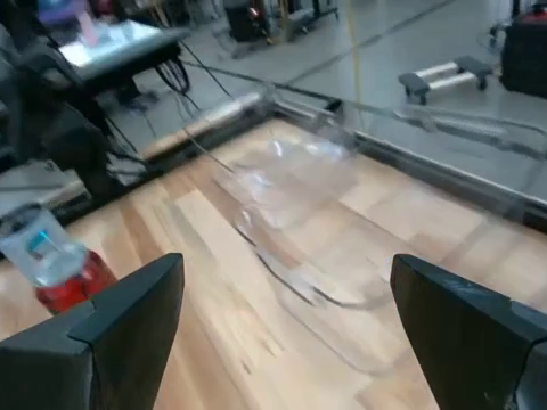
sensor-to-spot at x=492, y=276 distance ... 0.35 metres
the spot at x=285, y=31 distance from lens ... 4.77 metres
which farther the spot at x=244, y=108 or the spot at x=367, y=101 ... the spot at x=367, y=101
the spot at x=223, y=84 minus the spot at x=512, y=27 depth ... 1.75 metres
estimated depth of the spot at x=283, y=21 ... 4.73 metres
true distance the spot at x=244, y=108 to the spot at x=367, y=101 ... 2.13 metres
distance the spot at x=492, y=276 to the spot at x=285, y=31 ... 4.98 metres
